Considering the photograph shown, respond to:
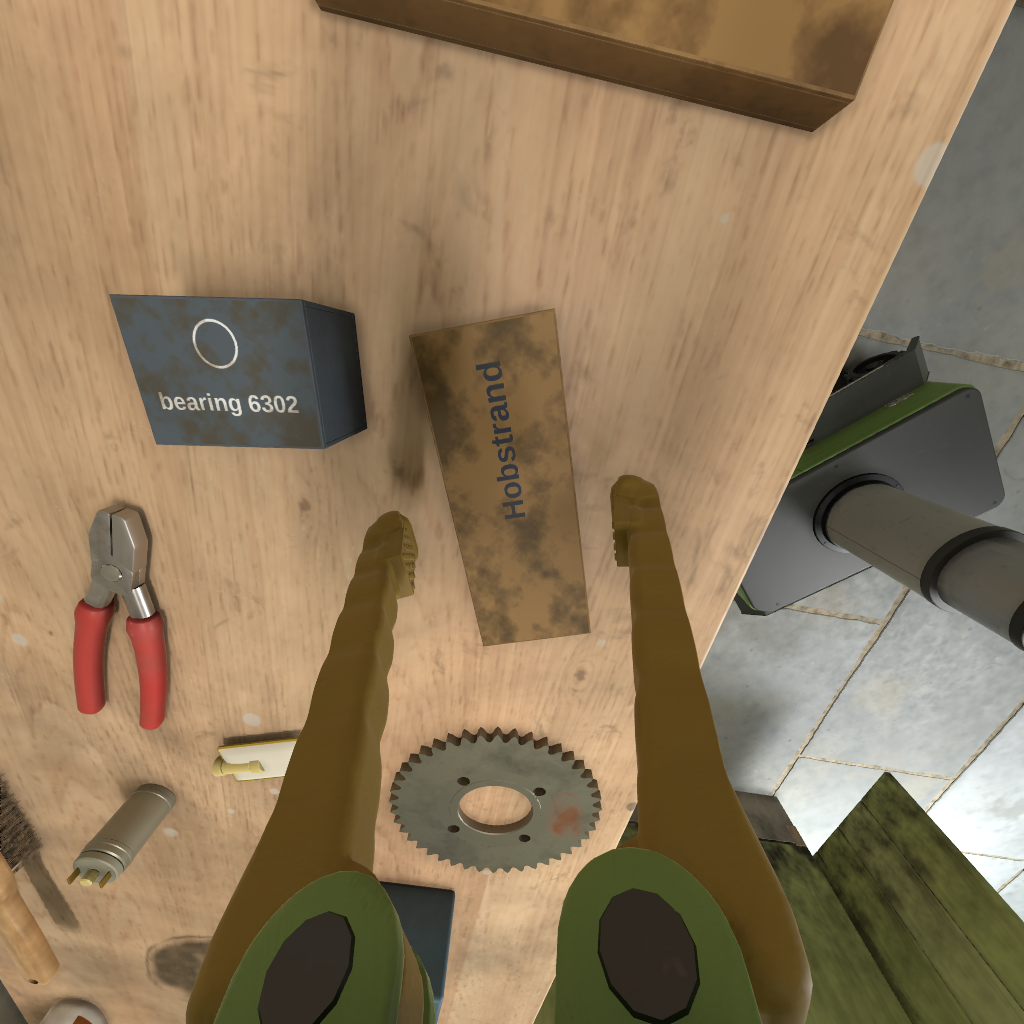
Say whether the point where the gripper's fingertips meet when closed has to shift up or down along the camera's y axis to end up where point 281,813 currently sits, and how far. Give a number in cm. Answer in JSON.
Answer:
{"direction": "down", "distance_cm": 4.3}

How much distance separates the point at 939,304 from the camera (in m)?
0.954

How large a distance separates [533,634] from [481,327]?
154mm

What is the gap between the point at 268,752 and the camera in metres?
0.285

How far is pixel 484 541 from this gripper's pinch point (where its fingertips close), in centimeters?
2.6

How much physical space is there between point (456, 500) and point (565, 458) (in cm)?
5.4

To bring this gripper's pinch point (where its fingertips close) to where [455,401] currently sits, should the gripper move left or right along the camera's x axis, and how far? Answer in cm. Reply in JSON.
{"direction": "left", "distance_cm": 2.4}

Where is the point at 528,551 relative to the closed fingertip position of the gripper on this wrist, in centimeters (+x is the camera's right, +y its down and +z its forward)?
(0.9, 1.6, 2.0)

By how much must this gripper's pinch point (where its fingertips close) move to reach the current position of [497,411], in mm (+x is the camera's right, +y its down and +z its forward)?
(-6, -47, -4)

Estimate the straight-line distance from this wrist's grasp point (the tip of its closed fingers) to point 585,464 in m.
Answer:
0.064

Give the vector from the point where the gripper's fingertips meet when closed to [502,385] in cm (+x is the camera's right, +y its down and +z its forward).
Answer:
(-0.4, -5.7, -0.8)

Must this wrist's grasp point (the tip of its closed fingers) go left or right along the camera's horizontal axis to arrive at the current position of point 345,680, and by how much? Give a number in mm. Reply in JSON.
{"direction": "left", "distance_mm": 36}

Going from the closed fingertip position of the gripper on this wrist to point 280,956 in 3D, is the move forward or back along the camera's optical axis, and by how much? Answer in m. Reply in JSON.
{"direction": "back", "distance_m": 0.131}

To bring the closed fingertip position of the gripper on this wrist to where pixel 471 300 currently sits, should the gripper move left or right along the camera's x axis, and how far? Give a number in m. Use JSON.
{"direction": "left", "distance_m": 0.019}

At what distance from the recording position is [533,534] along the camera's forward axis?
19.0cm

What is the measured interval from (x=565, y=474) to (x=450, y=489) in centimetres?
5.4

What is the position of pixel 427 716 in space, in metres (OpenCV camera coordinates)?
(-0.062, 0.149, 0.284)

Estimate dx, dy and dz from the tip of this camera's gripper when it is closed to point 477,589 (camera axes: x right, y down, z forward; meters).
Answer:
(-0.018, 0.037, 0.029)

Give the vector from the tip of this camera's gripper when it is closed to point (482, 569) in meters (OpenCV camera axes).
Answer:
(-0.015, 0.026, 0.025)

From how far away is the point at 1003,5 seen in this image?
146 mm
